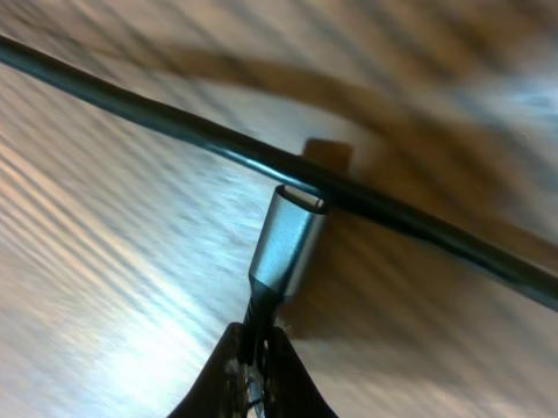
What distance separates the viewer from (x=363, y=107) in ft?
0.217

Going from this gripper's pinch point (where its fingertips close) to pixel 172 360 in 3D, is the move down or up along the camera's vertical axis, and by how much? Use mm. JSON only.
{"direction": "down", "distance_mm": 18}

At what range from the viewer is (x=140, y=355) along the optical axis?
0.438ft

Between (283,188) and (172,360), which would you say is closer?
(283,188)

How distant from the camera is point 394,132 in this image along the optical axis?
6.7cm

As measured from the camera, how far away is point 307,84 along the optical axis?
67mm

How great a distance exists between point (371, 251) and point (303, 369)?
0.091 ft

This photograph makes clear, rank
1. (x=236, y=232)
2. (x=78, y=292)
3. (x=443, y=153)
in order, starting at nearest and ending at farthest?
1. (x=443, y=153)
2. (x=236, y=232)
3. (x=78, y=292)

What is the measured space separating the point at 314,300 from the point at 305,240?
23 millimetres

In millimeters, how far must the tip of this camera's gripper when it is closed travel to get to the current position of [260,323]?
12

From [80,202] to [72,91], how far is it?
0.034m

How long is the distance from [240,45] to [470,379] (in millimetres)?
90

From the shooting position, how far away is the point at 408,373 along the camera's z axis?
3.77 inches

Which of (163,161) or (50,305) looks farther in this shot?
(50,305)

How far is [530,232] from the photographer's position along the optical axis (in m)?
0.068

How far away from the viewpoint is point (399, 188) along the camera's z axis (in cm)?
7.2

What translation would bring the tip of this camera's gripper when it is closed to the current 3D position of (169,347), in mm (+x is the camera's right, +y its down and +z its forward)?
(-31, 13, 30)

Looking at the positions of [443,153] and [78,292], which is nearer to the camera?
[443,153]

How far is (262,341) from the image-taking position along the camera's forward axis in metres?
0.086

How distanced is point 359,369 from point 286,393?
4.7 centimetres

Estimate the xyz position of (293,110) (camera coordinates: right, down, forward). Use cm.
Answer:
(0.3, -1.8, 7.0)

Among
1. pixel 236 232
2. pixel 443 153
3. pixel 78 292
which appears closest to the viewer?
pixel 443 153

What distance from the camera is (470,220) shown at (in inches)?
2.77

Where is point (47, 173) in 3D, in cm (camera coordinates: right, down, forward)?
(-6.4, -1.0, 10.0)

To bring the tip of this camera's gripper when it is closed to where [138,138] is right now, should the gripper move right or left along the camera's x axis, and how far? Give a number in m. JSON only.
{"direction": "left", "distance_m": 0.026}

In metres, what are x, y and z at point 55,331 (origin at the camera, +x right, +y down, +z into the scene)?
(-0.089, 0.049, 0.146)

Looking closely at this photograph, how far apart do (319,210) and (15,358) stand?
7.21 inches
